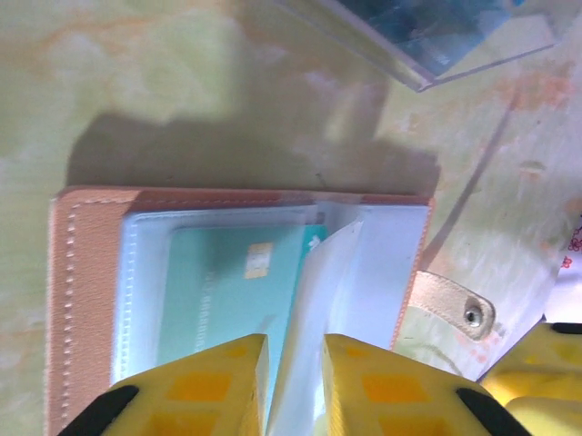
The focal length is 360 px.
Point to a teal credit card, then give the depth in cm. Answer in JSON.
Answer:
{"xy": [227, 301], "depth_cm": 11.1}

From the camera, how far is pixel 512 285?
1.210 feet

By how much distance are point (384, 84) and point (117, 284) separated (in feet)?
0.367

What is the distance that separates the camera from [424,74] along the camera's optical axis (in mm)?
135

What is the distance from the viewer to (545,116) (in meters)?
0.270

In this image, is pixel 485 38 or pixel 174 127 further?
pixel 485 38

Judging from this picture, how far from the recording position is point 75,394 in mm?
84

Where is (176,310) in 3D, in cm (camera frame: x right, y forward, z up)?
(-3.2, 9.9, -2.6)

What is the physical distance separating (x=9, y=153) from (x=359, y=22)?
0.310 ft

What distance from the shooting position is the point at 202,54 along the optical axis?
8.5cm

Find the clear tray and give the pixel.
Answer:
(427, 45)

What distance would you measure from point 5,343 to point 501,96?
0.246 m

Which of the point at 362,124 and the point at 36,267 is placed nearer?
the point at 36,267

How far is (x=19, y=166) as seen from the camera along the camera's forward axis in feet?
0.225

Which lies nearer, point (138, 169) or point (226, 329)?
point (138, 169)

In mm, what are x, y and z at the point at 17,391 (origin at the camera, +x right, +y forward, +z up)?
(-62, 80, -39)

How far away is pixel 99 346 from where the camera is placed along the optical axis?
83 mm

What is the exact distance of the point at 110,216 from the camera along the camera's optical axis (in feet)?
0.263
